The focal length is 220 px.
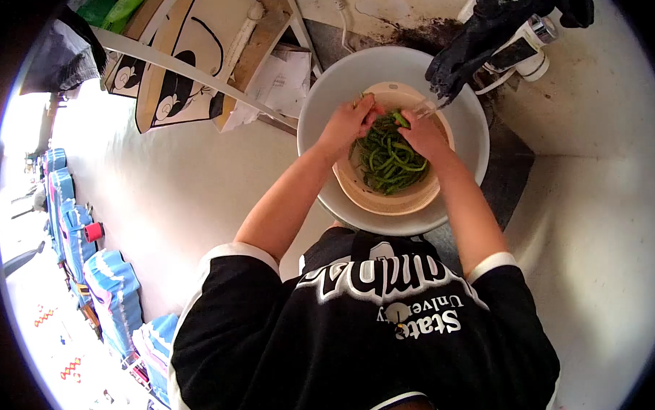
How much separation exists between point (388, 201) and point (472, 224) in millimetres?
187

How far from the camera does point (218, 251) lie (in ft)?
0.936

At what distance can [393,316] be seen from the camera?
0.648ft

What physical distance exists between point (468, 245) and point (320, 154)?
26.6cm

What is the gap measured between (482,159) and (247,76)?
22.48 inches

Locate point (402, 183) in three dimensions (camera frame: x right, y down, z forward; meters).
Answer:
(0.175, -0.051, 0.502)

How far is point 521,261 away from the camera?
1.304 feet

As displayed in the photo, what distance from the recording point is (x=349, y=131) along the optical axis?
0.319 meters

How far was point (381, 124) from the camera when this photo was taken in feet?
1.586

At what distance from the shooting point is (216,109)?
49.9cm

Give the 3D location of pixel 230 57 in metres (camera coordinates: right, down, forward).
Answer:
(-0.251, -0.372, 0.433)

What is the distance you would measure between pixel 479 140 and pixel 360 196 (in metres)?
0.289

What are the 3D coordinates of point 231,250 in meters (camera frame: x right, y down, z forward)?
(-0.134, 0.062, 0.285)

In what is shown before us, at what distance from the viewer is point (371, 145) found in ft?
1.649

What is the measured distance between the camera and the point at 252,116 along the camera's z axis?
75.9 centimetres

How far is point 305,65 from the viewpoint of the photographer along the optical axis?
664mm
